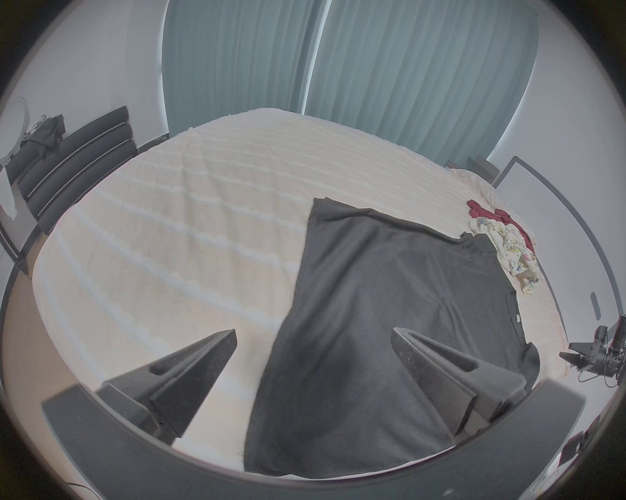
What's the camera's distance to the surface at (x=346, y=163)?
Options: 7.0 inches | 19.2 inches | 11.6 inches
19.2 inches
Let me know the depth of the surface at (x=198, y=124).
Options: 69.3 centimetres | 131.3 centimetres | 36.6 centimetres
131.3 centimetres
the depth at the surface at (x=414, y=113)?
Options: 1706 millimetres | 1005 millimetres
1005 millimetres
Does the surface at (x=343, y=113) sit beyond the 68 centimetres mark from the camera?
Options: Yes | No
Yes
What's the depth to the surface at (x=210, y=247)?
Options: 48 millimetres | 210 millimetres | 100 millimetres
210 millimetres
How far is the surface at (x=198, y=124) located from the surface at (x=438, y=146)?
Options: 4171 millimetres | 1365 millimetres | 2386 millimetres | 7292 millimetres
2386 millimetres
